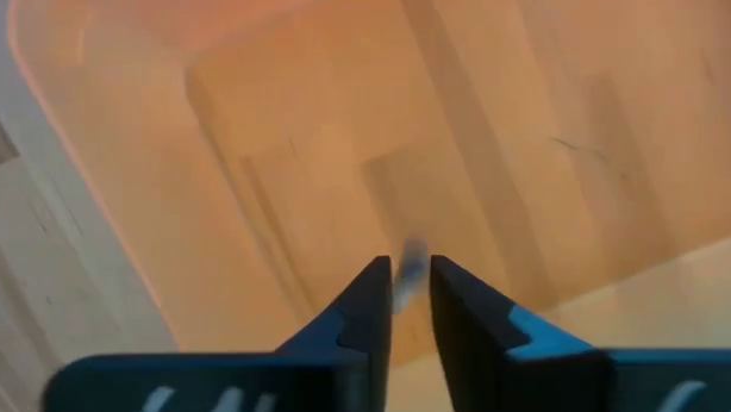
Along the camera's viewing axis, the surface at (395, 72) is 0.164 metres out.
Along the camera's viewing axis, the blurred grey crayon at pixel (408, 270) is 0.178 metres out.
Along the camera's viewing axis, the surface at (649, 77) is 0.160 metres out.
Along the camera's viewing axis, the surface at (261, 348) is 0.187 metres out.
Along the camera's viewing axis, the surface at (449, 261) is 0.100 metres out.
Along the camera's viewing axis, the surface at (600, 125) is 0.164 metres out.
